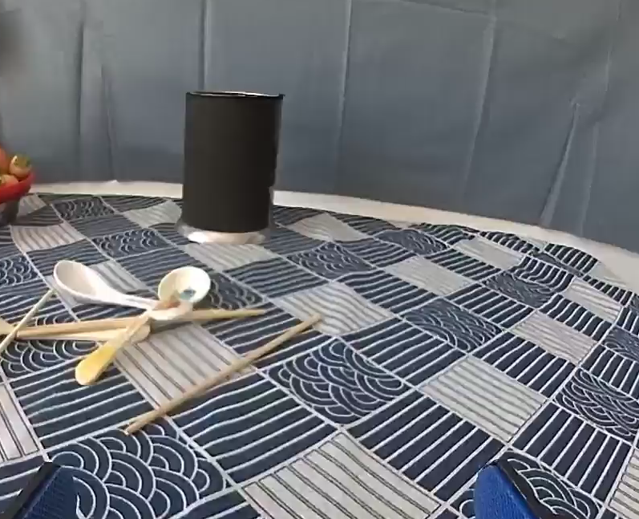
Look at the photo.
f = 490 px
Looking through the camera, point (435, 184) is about 73 centimetres away.
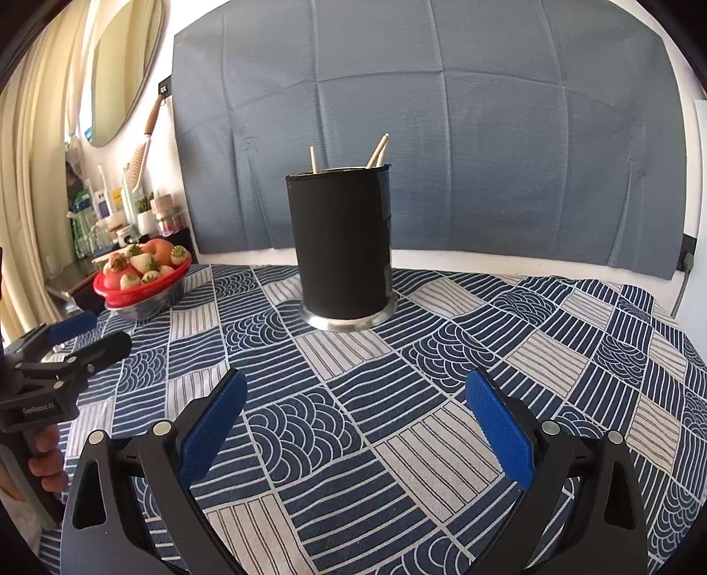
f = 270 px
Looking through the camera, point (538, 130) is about 29 centimetres away.
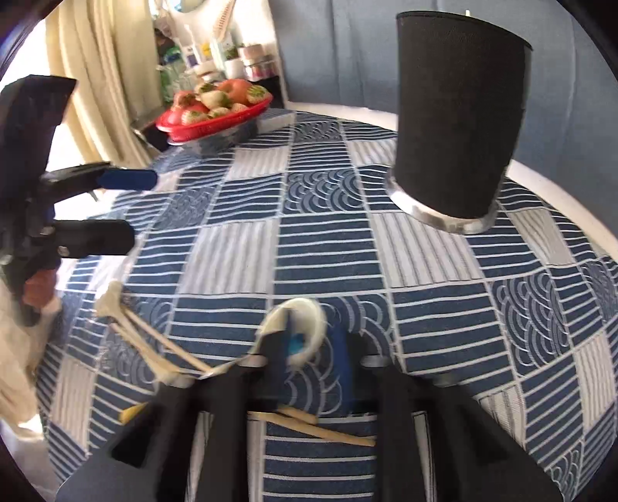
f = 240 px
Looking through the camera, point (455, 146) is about 12 centimetres away.
